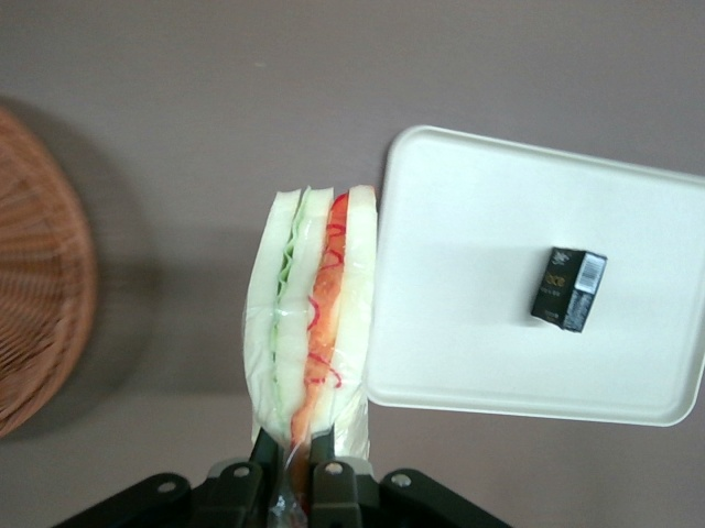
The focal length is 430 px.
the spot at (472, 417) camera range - 17.1 inches
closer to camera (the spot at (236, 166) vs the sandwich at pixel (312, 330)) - the sandwich at pixel (312, 330)
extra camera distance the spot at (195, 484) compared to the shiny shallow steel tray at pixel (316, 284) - not in this picture
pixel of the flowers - not in view
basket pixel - (39, 275)
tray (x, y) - (485, 319)
